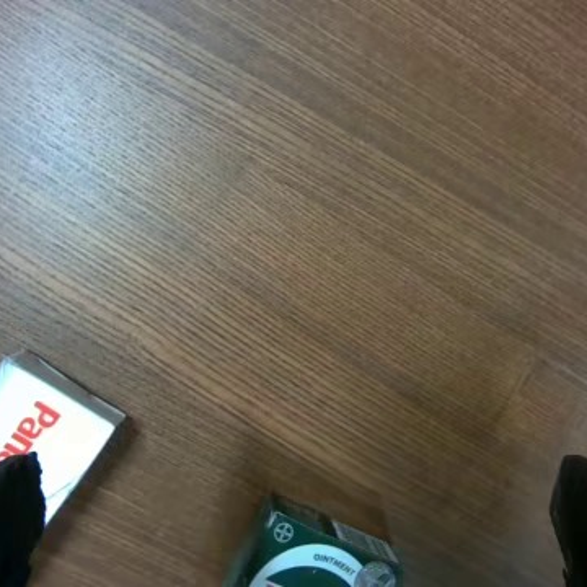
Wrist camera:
<question>Lateral shift needed to align the end effector with the green Zam-Buk box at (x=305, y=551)? Give it in centimetres.</question>
<answer>Right 0.2 cm.</answer>
<question>How far does the camera sit from the green Zam-Buk box? Give it in centimetres.</question>
<answer>21.2 cm.</answer>
<question>My hand camera: how far up or down to the green Zam-Buk box from my aim? Give it in centimetres.</question>
<answer>Down 11.4 cm.</answer>
